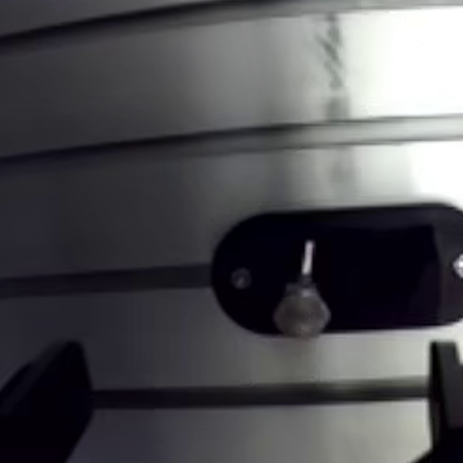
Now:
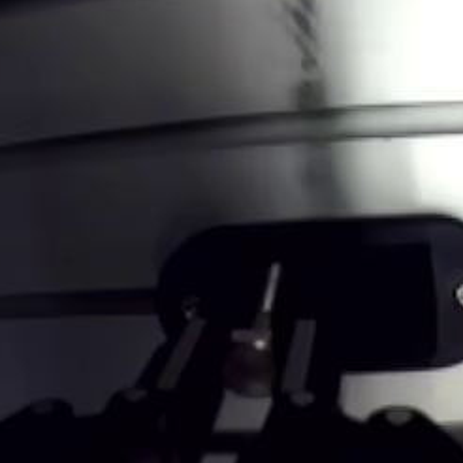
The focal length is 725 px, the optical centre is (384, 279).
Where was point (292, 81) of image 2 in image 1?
[322, 98]
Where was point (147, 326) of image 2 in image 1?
[200, 297]
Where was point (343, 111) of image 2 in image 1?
[363, 122]
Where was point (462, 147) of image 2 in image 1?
[457, 150]
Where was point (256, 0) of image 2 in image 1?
[294, 34]
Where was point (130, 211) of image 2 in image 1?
[188, 202]
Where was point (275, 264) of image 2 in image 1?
[310, 241]
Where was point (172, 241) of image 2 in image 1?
[223, 226]
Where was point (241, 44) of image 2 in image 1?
[282, 67]
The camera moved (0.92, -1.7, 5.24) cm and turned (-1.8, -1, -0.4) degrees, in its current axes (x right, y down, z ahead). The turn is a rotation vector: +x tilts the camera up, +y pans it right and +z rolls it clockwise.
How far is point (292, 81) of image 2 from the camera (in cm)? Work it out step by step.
Match in image 1: (322, 98)
Lens distortion: too large to triangulate
Estimated depth: about 20.2 cm
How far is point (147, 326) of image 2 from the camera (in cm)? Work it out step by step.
Match in image 1: (200, 297)
Lens distortion: too large to triangulate
Estimated depth: about 22.2 cm
